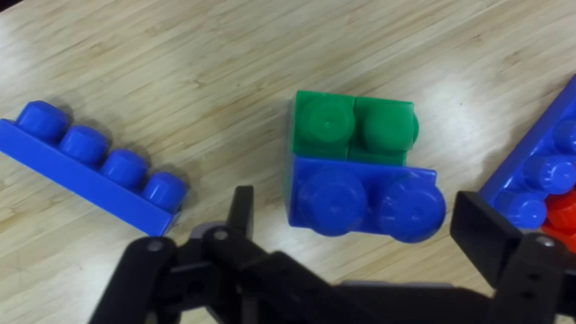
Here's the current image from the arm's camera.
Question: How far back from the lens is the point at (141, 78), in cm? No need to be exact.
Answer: 27 centimeters.

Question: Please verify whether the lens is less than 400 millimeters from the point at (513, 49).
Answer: Yep.

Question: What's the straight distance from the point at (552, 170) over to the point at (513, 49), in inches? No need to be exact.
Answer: 4 inches.

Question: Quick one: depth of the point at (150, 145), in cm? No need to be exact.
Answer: 27 centimeters.

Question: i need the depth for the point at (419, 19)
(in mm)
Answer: 264 millimeters.

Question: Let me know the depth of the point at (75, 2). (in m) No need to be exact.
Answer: 0.26 meters.

